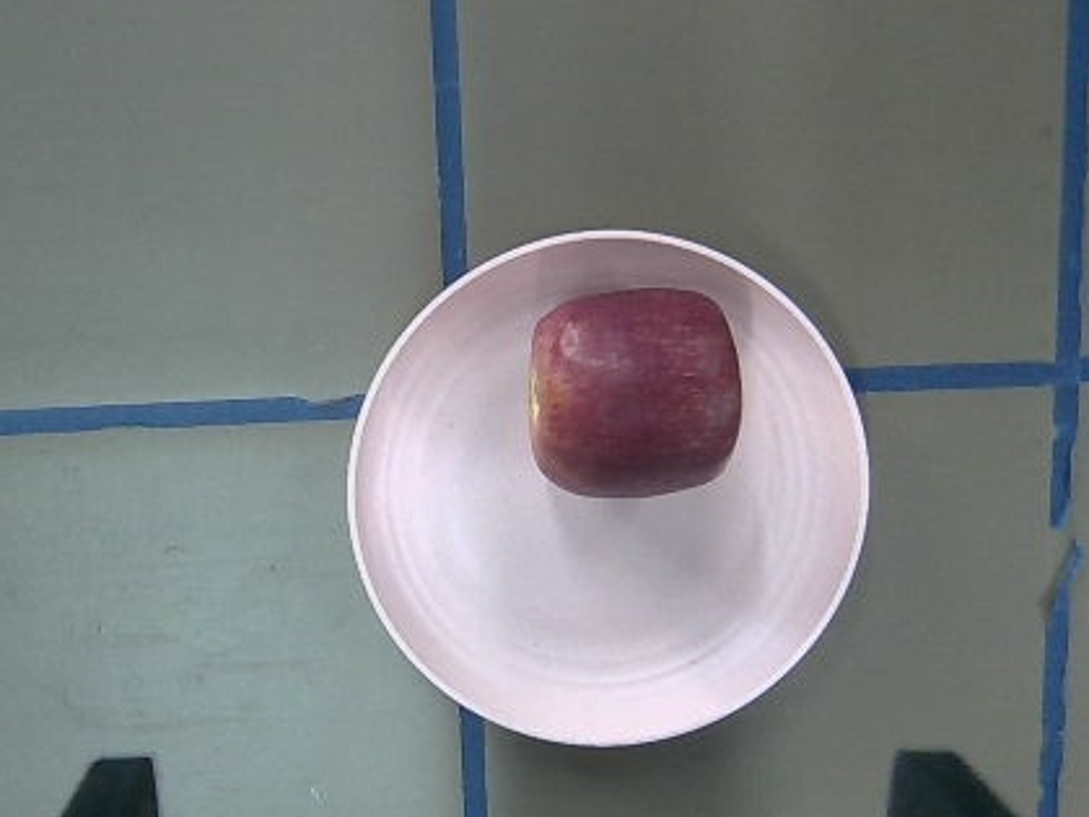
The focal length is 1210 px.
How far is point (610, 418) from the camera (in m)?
0.397
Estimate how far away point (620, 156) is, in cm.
46.3
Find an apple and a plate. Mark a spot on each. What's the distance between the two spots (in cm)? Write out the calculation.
Apple: pixel (633, 382), depth ~ 39.4 cm
Plate: pixel (582, 621), depth ~ 48.5 cm
Gap in the image plane ~ 8.7 cm
Depth gap = 48.5 - 39.4 = 9.1 cm
Distance = sqrt(gap in the image plane**2 + depth gap**2) = sqrt(8.7**2 + 9.1**2) = 12.6 cm
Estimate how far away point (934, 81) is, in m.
0.457
